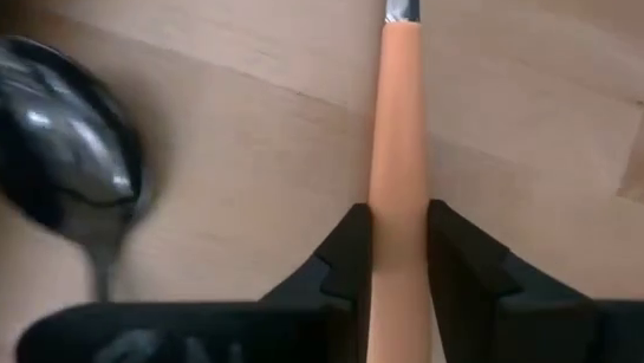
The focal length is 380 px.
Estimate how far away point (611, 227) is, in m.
0.12
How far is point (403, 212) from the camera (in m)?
0.10
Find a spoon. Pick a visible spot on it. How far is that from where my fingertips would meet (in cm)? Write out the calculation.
Where the fingertips would meet: pixel (402, 219), depth ≈ 10.9 cm
Spoon: pixel (67, 170), depth ≈ 8.9 cm
Ahead = object depth - fingertip depth = 8.9 - 10.9 = -2.0 cm
Right of the fingertips ≈ -8.1 cm
Down from the fingertips ≈ -1.5 cm
Total distance = sqrt(ahead^2 + right^2 + down^2) = sqrt((-2.0)^2 + (-8.1)^2 + (-1.5)^2) = 8.5 cm
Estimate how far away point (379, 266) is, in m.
0.10
